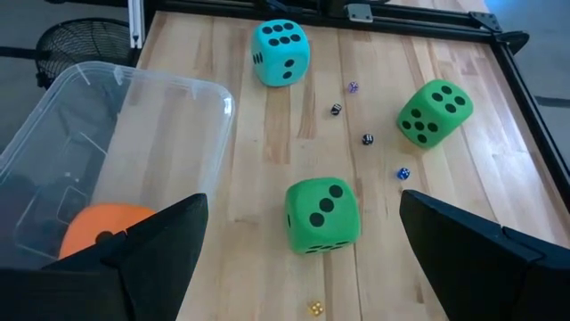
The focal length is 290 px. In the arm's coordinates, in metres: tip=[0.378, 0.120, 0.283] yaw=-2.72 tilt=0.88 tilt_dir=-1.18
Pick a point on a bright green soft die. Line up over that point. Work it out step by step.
Bright green soft die: pixel (322, 214)
Spot straight below the gripper: (281, 290)
Error right in the image ≈ 0.043 m
Error up in the image ≈ 0.073 m
Image right, in the arm's axes = (cos(yaw), sin(yaw)) = (cos(-2.72), sin(-2.72)) = (-0.912, -0.409)
Image up, in the arm's axes = (-sin(yaw), cos(yaw)) = (0.409, -0.912)
Move = error right × image right + error up × image up = 0.043 × (-0.912, -0.409) + 0.073 × (0.409, -0.912) = (-0.009, -0.084) m
Target = tip + move = (0.378, 0.120) + (-0.009, -0.084) = (0.369, 0.036) m
Length of the move = √((-0.009)² + (-0.084)²) = 0.084 m
Lined up to begin with (within 0.02 m)? 0.084 ≥ 0.02, so no
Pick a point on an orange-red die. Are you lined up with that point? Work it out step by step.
Orange-red die: pixel (105, 229)
Spot straight below the gripper: (281, 290)
Error right in the image ≈ -0.185 m
Error up in the image ≈ 0.046 m
Image right, in the arm's axes = (cos(yaw), sin(yaw)) = (cos(-2.72), sin(-2.72)) = (-0.912, -0.409)
Image up, in the arm's axes = (-sin(yaw), cos(yaw)) = (0.409, -0.912)
Move = error right × image right + error up × image up = -0.185 × (-0.912, -0.409) + 0.046 × (0.409, -0.912) = (0.188, 0.034) m
Target = tip + move = (0.378, 0.120) + (0.188, 0.034) = (0.566, 0.154) m
Length of the move = √(0.188² + 0.034²) = 0.191 m
Lined up (within 0.02 m)? 0.191 ≥ 0.02, so no
